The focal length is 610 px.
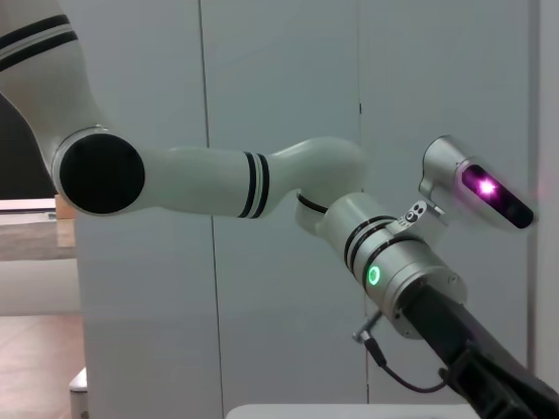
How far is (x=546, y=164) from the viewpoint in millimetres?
1086

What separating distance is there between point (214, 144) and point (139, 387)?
56.2 centimetres

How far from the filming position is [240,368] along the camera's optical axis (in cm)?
131.0

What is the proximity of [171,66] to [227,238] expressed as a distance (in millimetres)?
361

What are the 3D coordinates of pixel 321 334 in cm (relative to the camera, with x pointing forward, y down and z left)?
(126.9, 26.0, -8.7)

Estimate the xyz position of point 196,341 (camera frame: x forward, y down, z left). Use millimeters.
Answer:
(1313, 283, 178)

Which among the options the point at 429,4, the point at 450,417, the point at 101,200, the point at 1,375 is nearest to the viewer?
the point at 101,200

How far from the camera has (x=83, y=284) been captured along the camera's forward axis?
4.350 ft

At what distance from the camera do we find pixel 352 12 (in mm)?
1133

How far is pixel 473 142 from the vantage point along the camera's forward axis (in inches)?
44.90

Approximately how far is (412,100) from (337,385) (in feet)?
1.990

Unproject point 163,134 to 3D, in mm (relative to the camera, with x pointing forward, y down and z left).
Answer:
(1215, -148, 229)

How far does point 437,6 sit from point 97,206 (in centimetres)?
81.6

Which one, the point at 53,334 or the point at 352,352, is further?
the point at 53,334

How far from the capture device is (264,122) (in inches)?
46.54

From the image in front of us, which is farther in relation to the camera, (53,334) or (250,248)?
(53,334)

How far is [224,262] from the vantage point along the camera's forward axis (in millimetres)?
1272

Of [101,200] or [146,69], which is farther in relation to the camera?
[146,69]

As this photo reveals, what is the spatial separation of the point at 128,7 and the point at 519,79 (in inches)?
29.33

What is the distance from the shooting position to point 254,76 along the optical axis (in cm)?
117.2

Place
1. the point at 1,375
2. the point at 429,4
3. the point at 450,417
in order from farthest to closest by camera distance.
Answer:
the point at 1,375
the point at 429,4
the point at 450,417

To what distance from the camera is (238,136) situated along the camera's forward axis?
3.914 ft

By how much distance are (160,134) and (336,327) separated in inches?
20.81
